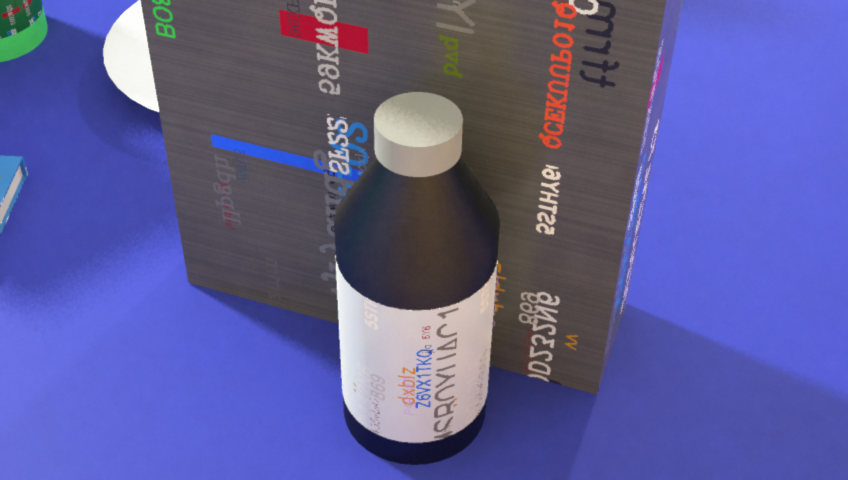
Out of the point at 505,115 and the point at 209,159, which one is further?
the point at 209,159

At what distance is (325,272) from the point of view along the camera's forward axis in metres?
0.532

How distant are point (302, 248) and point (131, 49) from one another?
0.222 meters

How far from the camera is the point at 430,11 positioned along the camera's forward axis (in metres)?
0.422

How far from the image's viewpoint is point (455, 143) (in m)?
0.410

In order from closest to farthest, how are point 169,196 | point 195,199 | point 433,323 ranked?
point 433,323, point 195,199, point 169,196

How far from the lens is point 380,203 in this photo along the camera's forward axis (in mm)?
422

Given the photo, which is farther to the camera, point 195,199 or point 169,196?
point 169,196

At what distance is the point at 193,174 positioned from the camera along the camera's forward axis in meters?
0.519

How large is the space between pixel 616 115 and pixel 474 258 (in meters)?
0.070

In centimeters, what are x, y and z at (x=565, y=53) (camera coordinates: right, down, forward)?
(4.8, -6.3, 41.5)

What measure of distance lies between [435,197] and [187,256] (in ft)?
0.589

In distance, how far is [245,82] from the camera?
474 millimetres

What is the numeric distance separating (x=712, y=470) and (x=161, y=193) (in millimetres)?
299

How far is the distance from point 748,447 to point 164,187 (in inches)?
12.17

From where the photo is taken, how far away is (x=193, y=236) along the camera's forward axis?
1.792 ft

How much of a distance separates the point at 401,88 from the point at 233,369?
0.520 ft

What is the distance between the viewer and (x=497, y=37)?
420 millimetres

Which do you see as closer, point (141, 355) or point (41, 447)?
point (41, 447)

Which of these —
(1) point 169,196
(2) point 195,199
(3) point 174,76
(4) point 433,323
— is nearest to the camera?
(4) point 433,323

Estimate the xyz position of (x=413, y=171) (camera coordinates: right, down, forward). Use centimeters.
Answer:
(-0.4, -2.3, 41.0)

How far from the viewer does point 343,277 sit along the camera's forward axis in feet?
1.463

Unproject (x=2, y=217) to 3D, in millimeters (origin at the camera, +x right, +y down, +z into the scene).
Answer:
(-206, -11, 598)
